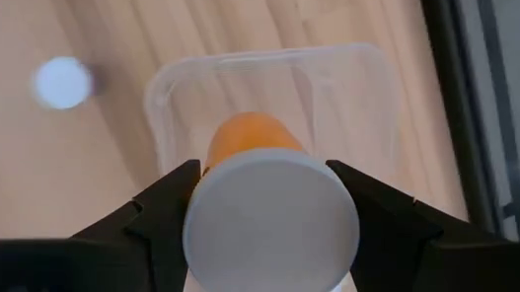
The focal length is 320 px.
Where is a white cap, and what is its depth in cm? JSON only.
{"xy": [270, 239], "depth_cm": 7.3}
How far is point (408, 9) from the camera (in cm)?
26.9
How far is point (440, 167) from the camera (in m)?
0.302
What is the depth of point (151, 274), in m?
0.061
